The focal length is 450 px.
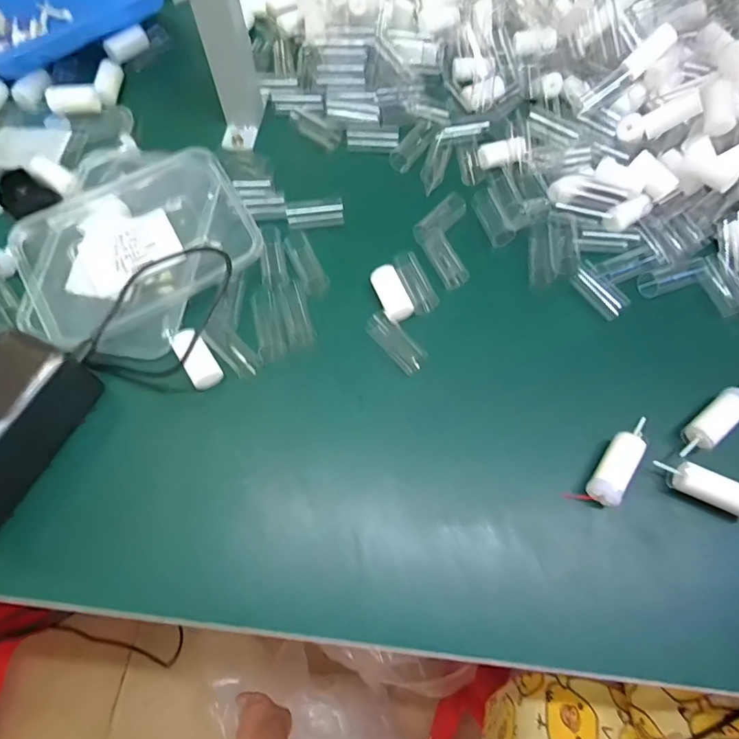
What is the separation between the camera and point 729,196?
0.397 metres

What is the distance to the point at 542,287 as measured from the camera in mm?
375

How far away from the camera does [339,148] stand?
1.457 ft

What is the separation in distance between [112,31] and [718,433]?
2.167 ft

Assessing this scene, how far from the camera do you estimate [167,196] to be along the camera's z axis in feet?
1.249

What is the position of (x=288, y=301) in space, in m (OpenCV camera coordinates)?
(-0.063, -0.052, 0.357)

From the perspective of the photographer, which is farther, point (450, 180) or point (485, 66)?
point (485, 66)

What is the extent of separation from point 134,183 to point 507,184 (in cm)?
32.1

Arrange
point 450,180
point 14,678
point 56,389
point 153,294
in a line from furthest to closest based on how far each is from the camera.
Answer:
point 14,678
point 450,180
point 153,294
point 56,389

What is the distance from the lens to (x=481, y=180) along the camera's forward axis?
1.387 ft

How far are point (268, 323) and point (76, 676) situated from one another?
1015 mm

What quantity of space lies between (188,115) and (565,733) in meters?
0.740

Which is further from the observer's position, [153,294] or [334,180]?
[334,180]

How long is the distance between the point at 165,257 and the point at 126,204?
0.241 ft

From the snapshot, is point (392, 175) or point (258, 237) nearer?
point (258, 237)

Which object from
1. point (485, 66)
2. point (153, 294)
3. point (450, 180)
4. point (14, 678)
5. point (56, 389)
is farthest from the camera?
point (14, 678)

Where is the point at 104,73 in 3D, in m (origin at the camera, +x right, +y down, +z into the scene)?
(-0.260, -0.290, 0.472)

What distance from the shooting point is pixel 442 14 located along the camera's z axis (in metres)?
0.490

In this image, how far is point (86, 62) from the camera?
497mm

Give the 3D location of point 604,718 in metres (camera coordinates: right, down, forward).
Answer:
(0.219, 0.326, 0.396)

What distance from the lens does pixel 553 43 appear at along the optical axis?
1.565 ft

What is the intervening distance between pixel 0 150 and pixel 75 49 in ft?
0.442

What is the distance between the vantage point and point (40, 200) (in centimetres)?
41.1
